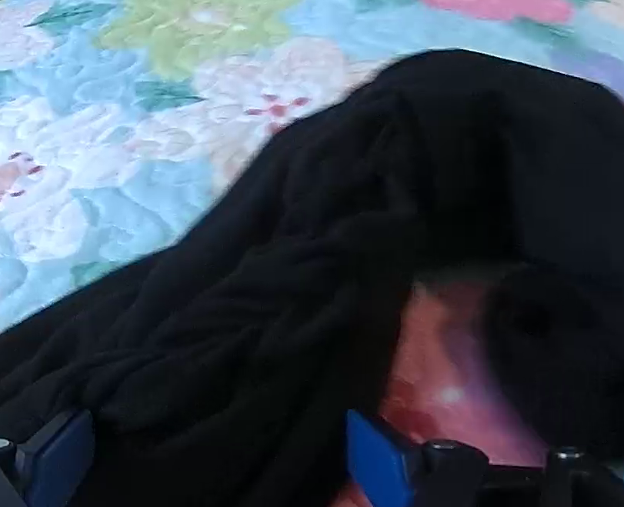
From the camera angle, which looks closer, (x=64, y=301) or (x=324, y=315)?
(x=324, y=315)

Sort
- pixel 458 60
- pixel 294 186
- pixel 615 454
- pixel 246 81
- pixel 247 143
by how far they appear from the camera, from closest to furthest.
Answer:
pixel 615 454 → pixel 294 186 → pixel 458 60 → pixel 247 143 → pixel 246 81

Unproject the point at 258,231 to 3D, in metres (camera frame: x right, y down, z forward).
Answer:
(-0.017, -0.007, 0.184)

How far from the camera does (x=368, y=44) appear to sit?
331mm

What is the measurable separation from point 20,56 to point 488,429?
1.235 feet

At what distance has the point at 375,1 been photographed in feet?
1.21

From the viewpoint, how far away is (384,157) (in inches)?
7.35

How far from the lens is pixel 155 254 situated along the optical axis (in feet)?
0.68

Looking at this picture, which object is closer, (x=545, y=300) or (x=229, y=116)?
(x=545, y=300)

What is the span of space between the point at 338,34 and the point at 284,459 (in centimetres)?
27.8

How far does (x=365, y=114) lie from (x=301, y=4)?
0.22 meters

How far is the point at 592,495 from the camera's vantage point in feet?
0.27

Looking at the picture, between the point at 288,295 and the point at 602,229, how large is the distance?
10.2cm

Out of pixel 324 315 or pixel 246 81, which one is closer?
pixel 324 315

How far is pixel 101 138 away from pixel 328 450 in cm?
21.3

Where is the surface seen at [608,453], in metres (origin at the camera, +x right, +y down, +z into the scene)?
(0.092, 0.057, 0.149)

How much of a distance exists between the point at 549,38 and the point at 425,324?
9.78 inches

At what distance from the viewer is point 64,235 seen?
0.23 meters

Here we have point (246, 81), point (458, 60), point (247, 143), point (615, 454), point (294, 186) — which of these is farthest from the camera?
point (246, 81)

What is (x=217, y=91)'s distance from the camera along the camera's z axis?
0.31m

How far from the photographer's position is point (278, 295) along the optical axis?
15.1 cm

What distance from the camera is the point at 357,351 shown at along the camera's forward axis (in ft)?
0.51

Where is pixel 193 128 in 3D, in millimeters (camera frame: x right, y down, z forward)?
(-60, -65, 287)
